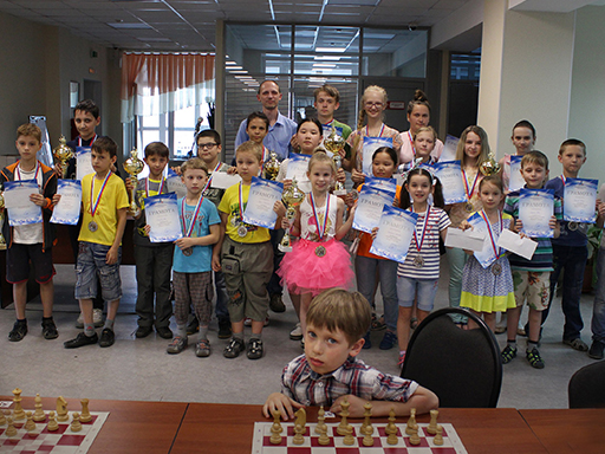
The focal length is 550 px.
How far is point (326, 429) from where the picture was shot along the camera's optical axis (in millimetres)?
1246

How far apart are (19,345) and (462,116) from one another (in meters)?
7.82

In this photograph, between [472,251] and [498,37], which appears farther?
[498,37]

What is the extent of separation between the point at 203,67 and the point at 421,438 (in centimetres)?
1239

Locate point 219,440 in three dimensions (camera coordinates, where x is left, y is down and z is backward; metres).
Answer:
(0.19, 0.48, -1.23)

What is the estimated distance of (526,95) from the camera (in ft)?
19.5

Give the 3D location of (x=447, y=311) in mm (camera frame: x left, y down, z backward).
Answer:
(-464, 271, -1735)

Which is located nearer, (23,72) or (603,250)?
(603,250)

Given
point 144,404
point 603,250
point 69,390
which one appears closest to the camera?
point 144,404

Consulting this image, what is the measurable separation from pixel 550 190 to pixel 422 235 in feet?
2.87

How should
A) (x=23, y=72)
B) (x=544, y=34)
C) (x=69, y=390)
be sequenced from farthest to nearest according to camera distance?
(x=23, y=72), (x=544, y=34), (x=69, y=390)

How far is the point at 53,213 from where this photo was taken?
3574 mm

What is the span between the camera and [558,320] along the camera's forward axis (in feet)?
14.6

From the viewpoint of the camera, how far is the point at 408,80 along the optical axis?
9.20m

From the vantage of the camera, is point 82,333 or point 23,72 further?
point 23,72

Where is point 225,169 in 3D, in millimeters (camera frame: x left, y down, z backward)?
(530, -394, -3764)

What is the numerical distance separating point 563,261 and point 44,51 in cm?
959

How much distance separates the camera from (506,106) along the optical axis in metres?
5.97

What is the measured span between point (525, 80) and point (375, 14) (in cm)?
314

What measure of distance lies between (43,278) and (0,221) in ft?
1.50

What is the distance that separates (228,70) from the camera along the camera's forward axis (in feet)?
30.7

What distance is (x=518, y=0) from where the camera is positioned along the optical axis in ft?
18.4

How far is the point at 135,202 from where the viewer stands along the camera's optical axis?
3.73 metres
